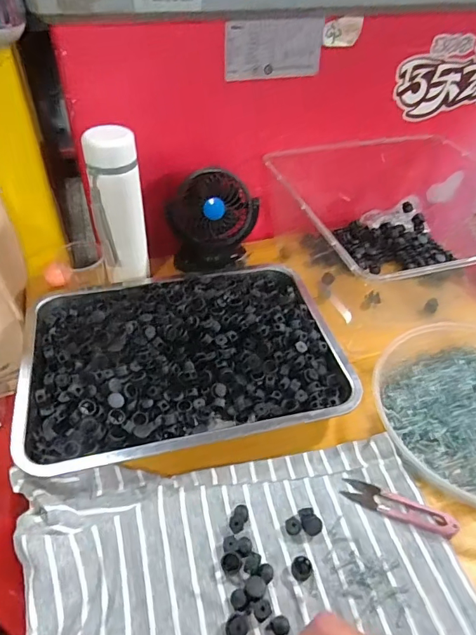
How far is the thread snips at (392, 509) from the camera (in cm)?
42.0
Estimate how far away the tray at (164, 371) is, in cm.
52.4
